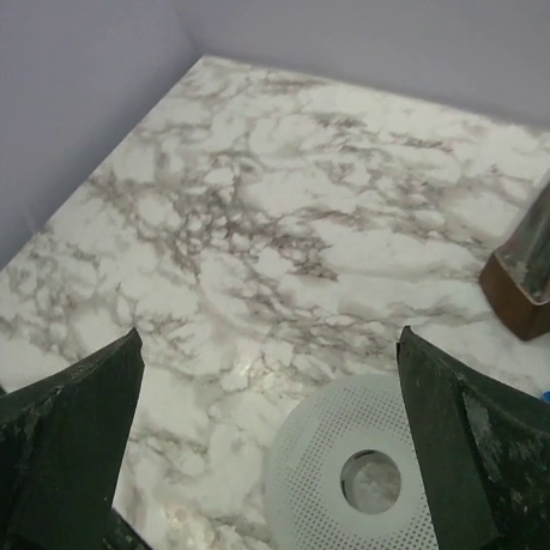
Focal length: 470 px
To get the white perforated disc farther from the gripper, should someone slide it right or left in the camera image? -> Right
Were the white perforated disc dragged directly away from the gripper, would it drift right or left in this view? -> Right
